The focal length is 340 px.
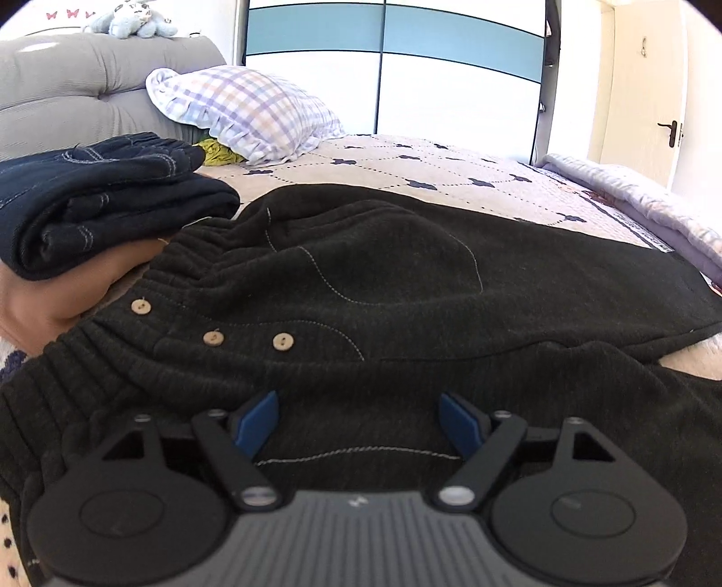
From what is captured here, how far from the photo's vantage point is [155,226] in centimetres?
22.1

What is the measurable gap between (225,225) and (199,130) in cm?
66.0

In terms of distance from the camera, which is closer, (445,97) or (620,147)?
(445,97)

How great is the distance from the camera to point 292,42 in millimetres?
1265

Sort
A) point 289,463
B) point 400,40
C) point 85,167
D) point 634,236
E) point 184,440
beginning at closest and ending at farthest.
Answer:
point 184,440
point 289,463
point 85,167
point 634,236
point 400,40

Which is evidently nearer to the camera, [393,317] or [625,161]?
[393,317]

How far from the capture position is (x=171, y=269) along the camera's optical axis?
0.181 meters

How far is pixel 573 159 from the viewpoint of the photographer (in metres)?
0.964

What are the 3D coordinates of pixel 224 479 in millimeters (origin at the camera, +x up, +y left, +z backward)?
(-35, 29, -64)

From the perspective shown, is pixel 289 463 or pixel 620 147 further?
pixel 620 147

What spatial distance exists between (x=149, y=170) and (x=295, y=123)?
23.14 inches

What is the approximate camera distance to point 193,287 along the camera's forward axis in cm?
17.8

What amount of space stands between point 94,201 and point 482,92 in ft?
5.842

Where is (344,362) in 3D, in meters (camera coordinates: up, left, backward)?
(-0.020, 0.006, -0.152)

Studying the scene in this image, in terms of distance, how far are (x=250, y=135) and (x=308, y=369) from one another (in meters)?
0.657

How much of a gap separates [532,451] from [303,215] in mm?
232

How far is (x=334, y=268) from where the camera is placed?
211mm

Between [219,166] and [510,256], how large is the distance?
0.643 metres

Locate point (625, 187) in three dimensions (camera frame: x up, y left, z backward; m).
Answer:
(0.357, -0.732, -0.651)

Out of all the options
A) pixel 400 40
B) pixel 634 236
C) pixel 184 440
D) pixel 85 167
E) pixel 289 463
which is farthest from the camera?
pixel 400 40

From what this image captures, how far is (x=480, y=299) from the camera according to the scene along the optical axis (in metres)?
0.200

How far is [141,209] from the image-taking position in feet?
0.681

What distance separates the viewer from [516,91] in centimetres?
130.8
